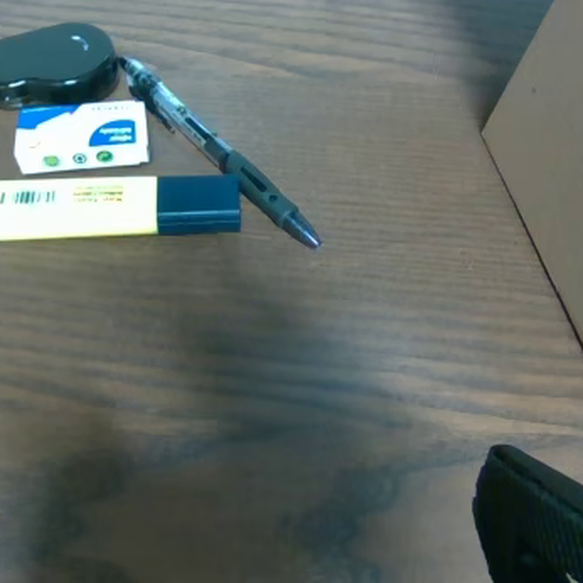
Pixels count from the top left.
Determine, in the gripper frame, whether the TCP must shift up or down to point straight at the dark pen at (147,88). Up
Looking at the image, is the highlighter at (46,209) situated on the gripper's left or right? Left
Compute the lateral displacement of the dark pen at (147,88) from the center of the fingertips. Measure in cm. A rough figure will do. Left 4 cm
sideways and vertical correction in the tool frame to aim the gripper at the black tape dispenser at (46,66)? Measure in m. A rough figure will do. Left 0.08 m; up 0.05 m
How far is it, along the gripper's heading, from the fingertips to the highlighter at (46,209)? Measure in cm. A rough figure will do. 13 cm
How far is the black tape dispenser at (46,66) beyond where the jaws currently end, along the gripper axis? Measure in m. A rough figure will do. 0.20 m
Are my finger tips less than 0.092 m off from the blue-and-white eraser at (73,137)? No
